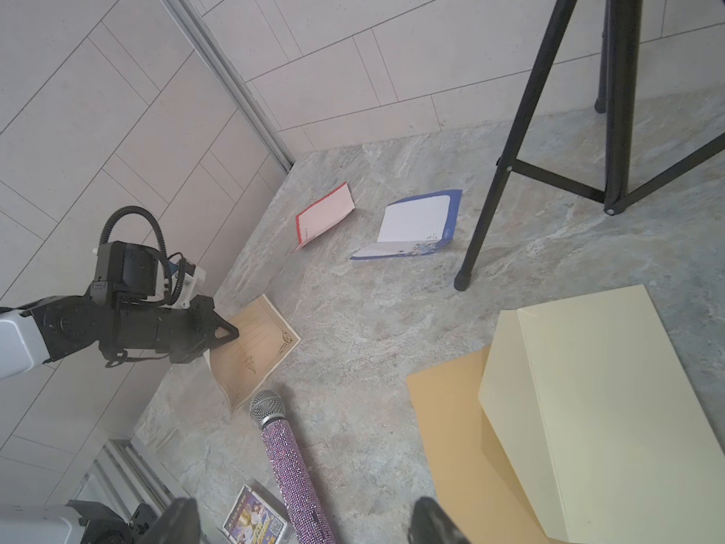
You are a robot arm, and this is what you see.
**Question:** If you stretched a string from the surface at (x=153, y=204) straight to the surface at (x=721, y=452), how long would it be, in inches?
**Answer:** About 33.0 inches.

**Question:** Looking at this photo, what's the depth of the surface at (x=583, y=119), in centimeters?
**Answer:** About 58.4 centimeters.

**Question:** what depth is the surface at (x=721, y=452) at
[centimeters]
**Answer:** About 32.7 centimeters.

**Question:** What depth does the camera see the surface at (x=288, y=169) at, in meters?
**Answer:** About 0.935 meters.

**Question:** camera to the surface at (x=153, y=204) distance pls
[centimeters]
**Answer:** About 69.1 centimeters.

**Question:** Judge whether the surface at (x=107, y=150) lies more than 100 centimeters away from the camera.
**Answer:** No.

